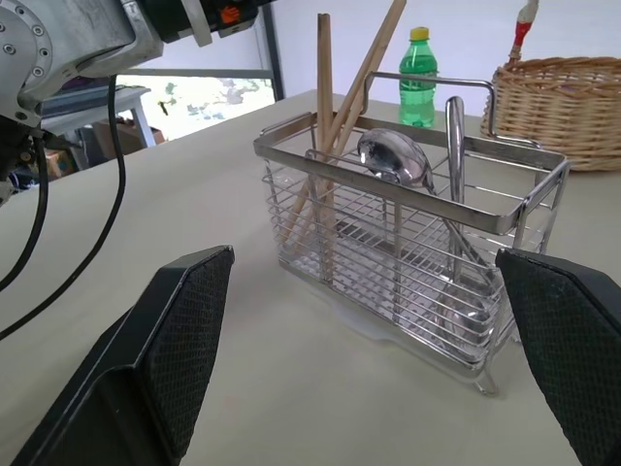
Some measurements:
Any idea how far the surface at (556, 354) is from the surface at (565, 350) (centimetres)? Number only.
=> 0.3
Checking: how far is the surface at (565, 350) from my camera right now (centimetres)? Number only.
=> 7.2
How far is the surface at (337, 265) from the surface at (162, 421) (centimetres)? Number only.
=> 27.3
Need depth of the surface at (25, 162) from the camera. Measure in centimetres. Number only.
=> 25.3
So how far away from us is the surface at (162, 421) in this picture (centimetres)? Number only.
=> 6.2
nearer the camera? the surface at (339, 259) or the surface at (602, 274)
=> surface at (602, 274)
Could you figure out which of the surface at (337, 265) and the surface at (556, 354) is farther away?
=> surface at (337, 265)
